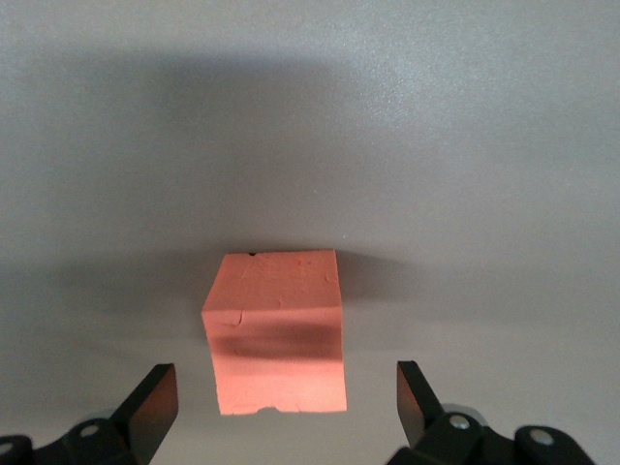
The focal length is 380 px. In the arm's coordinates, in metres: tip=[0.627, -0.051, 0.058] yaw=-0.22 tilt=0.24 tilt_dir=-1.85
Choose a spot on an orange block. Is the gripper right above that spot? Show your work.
Orange block: pixel (276, 330)
Spot straight below the gripper: (288, 361)
Gap right in the picture ≈ -0.005 m
Gap up in the picture ≈ 0.016 m
Picture right, in the arm's axes = (cos(yaw), sin(yaw)) = (cos(-0.22), sin(-0.22)) = (0.976, -0.218)
Picture up, in the arm's axes = (-sin(yaw), cos(yaw)) = (0.218, 0.976)
Move = gap right × picture right + gap up × picture up = -0.005 × (0.976, -0.218) + 0.016 × (0.218, 0.976) = (-0.001, 0.017) m
Goal = tip + move = (0.627, -0.051) + (-0.001, 0.017) = (0.626, -0.034) m
Distance to move = √((-0.001)² + 0.017²) = 0.017 m
Lined up (within 0.02 m)? 0.017 < 0.02, so yes
